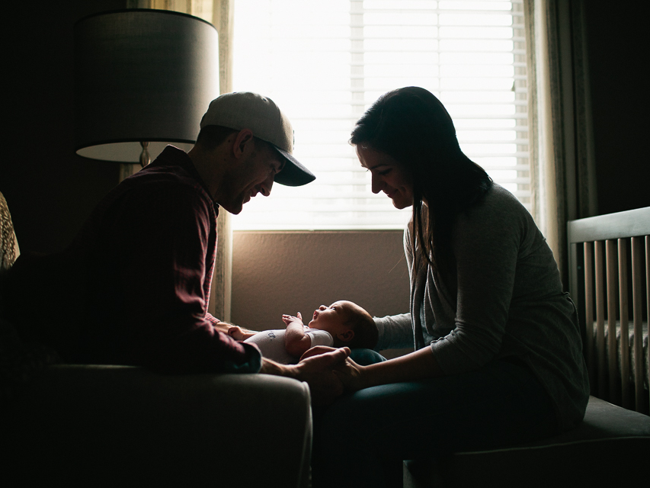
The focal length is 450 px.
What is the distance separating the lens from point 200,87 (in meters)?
1.52

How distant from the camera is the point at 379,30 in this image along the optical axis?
7.38 feet

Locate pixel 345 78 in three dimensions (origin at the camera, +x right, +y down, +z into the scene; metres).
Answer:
(0.10, -0.82, 2.22)

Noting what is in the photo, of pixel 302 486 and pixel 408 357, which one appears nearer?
pixel 302 486

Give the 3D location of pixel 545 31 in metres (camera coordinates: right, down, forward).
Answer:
(1.07, -1.03, 2.20)

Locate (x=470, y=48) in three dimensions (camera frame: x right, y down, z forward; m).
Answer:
(0.73, -0.98, 2.27)

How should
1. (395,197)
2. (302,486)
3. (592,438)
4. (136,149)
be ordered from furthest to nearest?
(136,149)
(395,197)
(592,438)
(302,486)

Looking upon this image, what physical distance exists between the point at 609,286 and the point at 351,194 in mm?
1138

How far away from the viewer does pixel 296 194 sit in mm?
2191

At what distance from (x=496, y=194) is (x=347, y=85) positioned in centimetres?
139

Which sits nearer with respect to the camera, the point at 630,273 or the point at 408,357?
the point at 408,357

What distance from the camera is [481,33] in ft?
7.46

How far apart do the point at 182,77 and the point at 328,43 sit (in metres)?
1.00

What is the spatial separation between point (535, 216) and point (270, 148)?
1633 mm

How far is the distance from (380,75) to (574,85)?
0.95 metres

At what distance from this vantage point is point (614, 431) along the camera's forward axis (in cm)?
99

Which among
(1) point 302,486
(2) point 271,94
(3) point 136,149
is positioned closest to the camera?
(1) point 302,486

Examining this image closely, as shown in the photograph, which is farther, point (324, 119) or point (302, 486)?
point (324, 119)

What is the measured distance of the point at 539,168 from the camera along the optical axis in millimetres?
2231

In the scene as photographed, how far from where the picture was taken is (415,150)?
1.12 m

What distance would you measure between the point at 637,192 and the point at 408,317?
4.94 feet

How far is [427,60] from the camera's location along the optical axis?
2261 millimetres

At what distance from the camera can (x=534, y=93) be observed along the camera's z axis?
228cm
